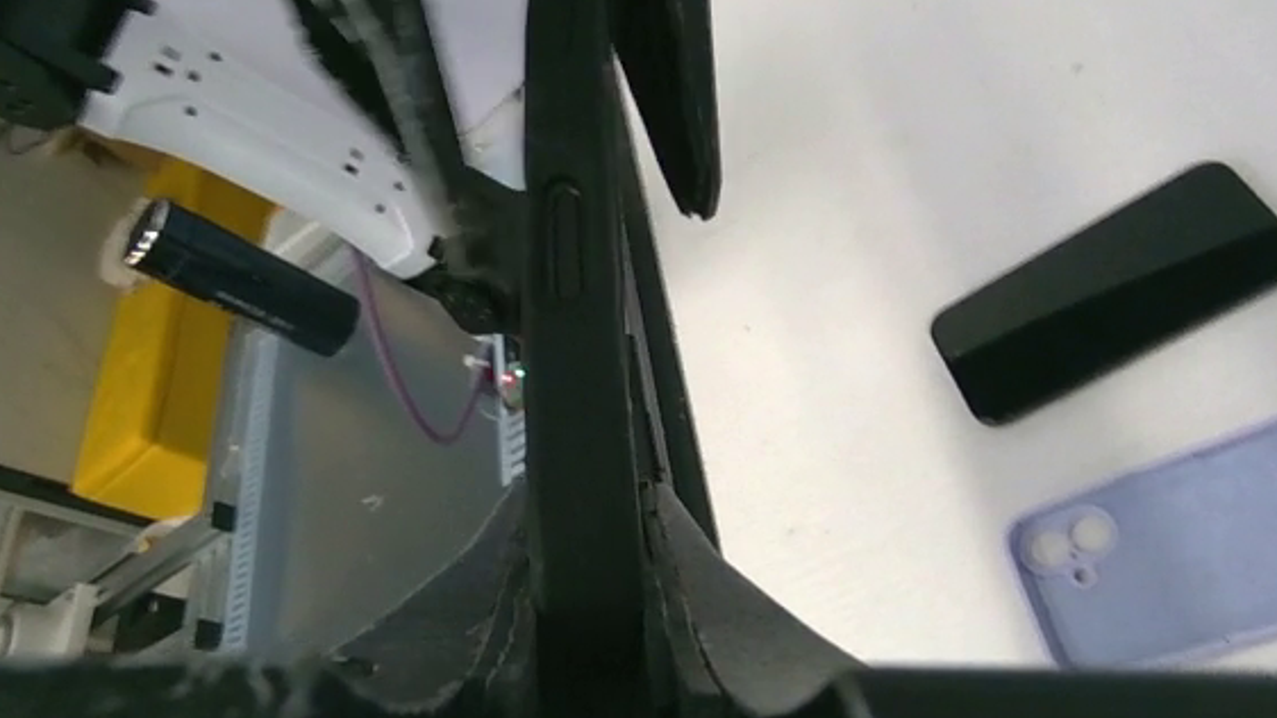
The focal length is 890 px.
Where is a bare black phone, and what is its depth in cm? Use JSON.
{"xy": [1196, 246], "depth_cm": 38.0}
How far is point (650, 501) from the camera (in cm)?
12.7
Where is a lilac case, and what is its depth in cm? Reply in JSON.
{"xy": [1196, 557], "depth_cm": 34.2}
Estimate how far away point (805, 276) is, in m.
0.523
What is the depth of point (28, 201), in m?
2.393
